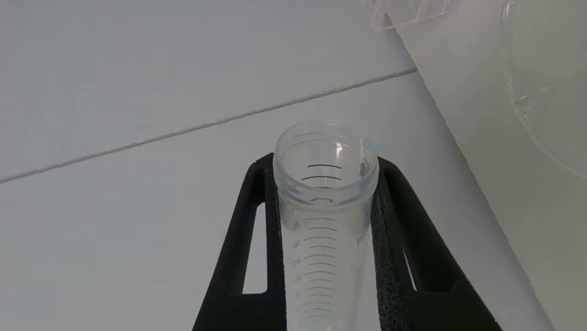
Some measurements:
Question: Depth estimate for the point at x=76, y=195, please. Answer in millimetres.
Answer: 393

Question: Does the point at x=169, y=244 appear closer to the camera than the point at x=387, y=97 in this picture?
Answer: Yes

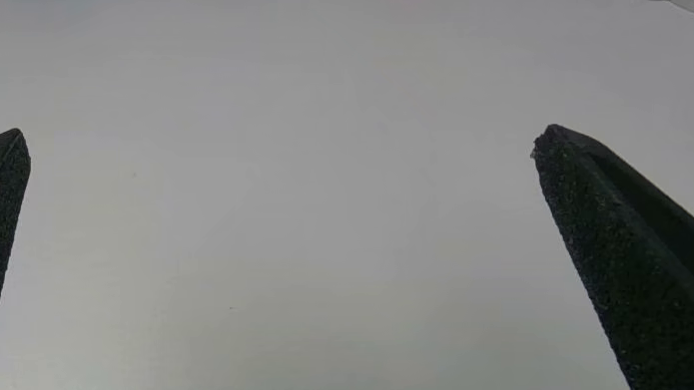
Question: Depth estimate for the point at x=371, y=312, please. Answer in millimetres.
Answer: 262

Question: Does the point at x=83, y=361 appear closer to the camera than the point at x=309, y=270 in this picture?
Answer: Yes

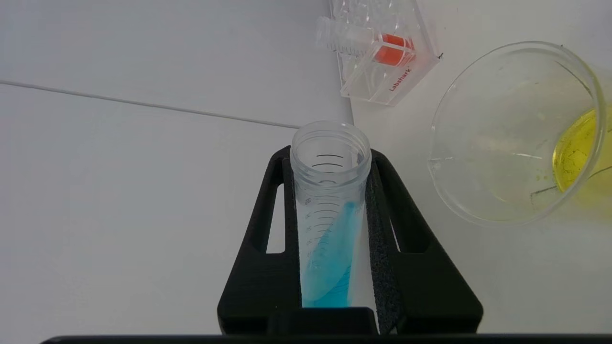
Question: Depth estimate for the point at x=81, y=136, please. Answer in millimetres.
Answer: 342

